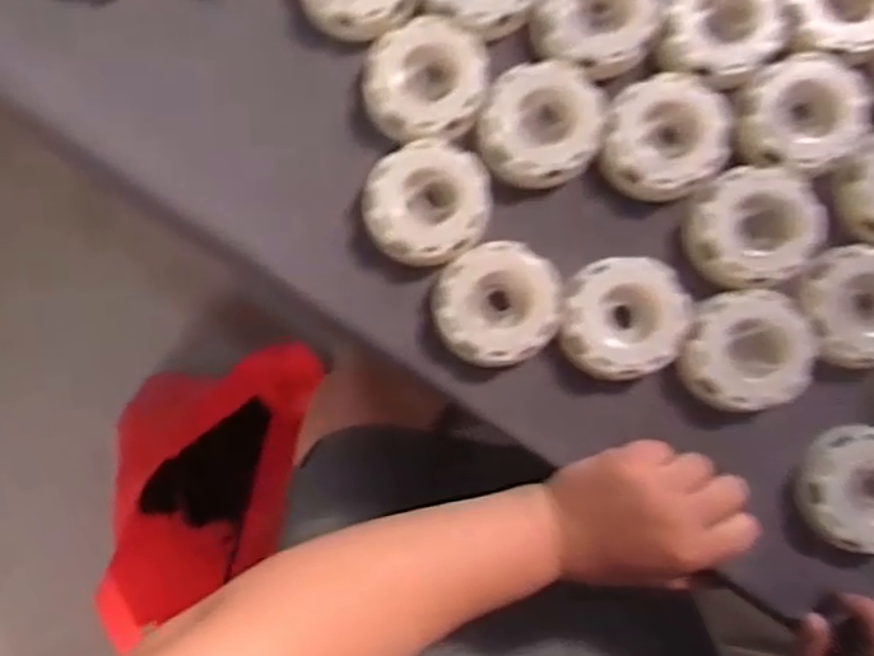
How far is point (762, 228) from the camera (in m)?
0.45
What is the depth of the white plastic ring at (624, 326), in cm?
46.4
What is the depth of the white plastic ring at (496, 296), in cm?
46.4
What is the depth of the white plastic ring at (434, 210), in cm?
46.6
